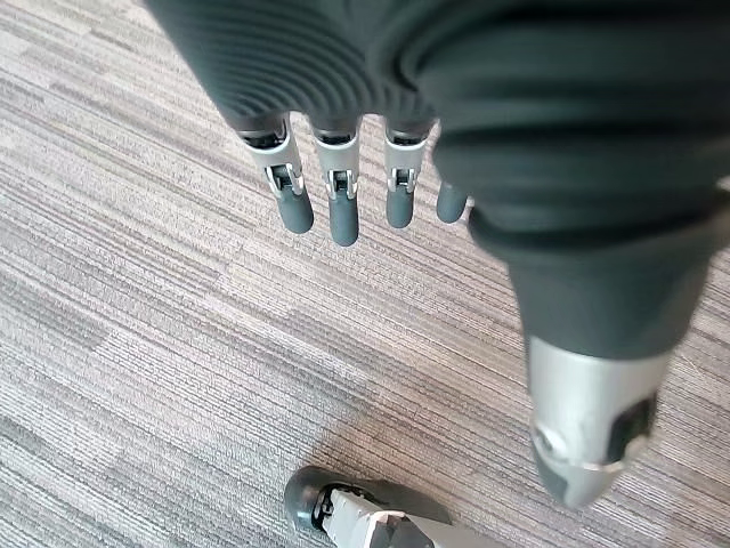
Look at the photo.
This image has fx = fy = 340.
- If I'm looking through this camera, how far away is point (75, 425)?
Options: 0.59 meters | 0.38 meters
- 0.38 meters
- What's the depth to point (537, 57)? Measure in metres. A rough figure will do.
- 0.04 meters.
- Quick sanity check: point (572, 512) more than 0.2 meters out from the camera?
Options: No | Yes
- Yes
